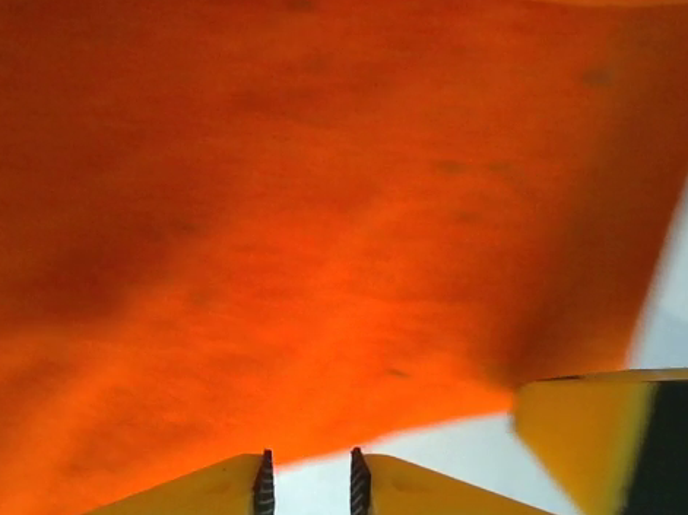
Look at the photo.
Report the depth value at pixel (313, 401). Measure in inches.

roughly 5.8 inches

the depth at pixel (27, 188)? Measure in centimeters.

roughly 9.5 centimeters

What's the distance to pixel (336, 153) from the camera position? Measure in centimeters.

roughly 12.4 centimeters

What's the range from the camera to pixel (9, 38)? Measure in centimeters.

roughly 8.3 centimeters

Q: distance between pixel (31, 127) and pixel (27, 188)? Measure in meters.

roughly 0.011 meters

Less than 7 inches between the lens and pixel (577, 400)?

yes

